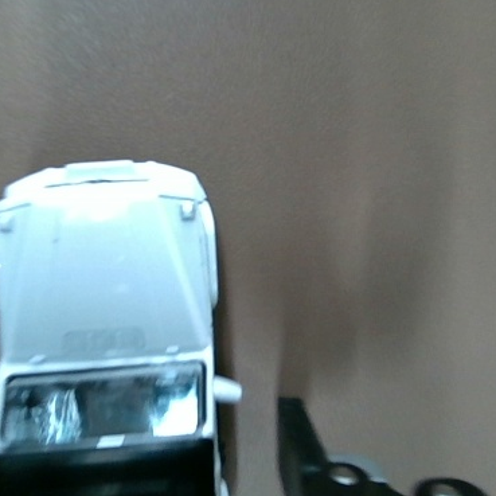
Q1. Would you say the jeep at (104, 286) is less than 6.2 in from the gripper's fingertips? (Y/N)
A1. Y

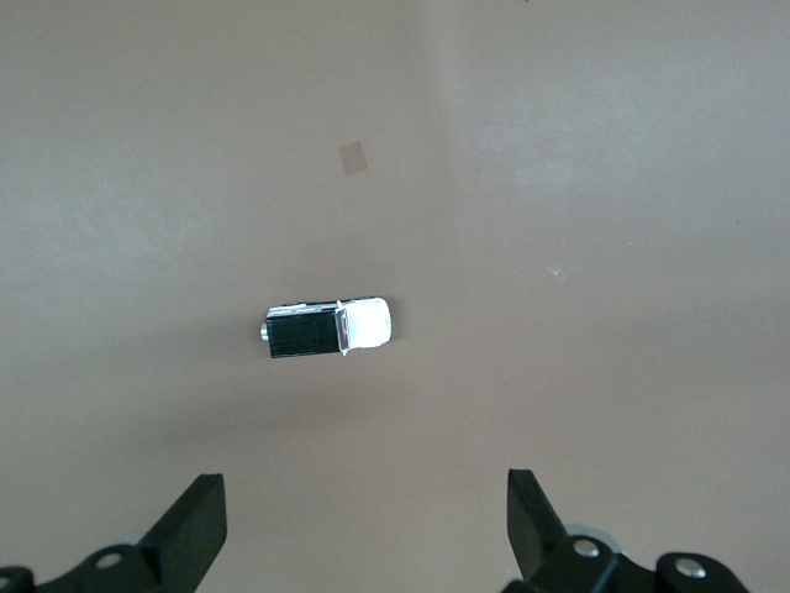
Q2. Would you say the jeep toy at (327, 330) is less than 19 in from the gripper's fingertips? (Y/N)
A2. Y

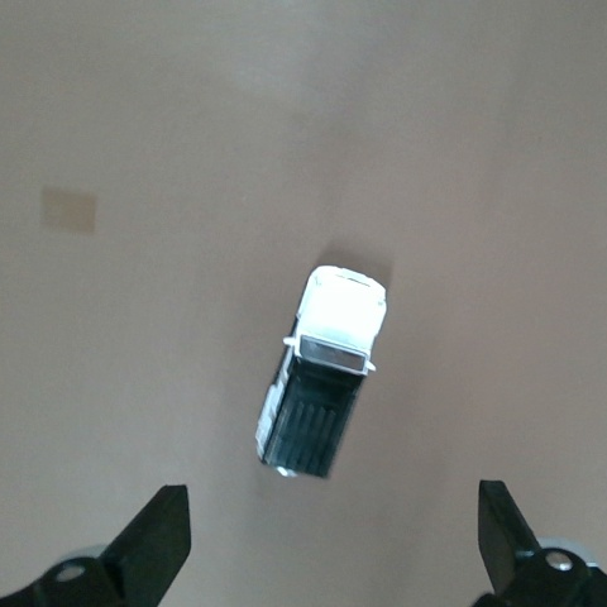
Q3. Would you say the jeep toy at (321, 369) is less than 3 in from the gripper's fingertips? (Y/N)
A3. N

